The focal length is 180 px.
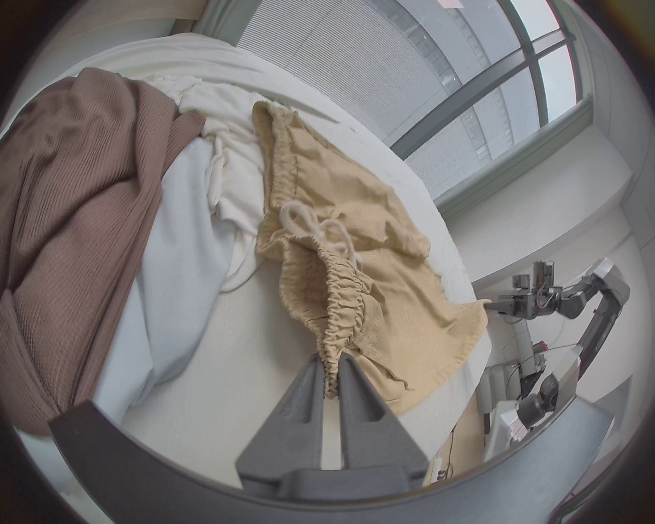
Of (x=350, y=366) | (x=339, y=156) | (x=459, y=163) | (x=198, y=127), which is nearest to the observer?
(x=350, y=366)

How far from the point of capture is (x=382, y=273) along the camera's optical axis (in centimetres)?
22.9

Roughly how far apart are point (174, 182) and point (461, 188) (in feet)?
6.65

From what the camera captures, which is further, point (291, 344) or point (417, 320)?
point (417, 320)

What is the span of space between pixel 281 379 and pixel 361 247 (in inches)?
6.79

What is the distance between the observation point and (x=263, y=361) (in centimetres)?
11.9

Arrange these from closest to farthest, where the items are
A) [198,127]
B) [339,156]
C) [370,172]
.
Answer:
1. [198,127]
2. [339,156]
3. [370,172]

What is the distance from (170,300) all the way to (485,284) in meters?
2.61

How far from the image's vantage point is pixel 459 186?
4.600 feet

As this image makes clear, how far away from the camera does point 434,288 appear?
1.168 feet

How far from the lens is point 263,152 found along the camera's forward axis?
0.16 m

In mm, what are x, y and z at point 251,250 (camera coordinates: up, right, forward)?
(10, -64, 144)

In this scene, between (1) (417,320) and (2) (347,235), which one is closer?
(2) (347,235)

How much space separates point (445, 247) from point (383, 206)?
561 mm

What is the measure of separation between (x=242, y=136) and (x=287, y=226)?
11.5cm

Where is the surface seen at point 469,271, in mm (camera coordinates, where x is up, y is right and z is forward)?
(-97, 1561, 1604)

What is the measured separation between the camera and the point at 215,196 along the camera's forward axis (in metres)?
0.12

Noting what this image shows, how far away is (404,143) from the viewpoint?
116.8cm

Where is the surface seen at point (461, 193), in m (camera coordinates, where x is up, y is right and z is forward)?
(0.687, 1.344, 1.428)

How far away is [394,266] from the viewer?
0.26 metres

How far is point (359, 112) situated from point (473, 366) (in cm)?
149.4

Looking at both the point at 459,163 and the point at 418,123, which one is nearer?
the point at 418,123

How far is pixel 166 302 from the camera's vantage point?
0.08 meters
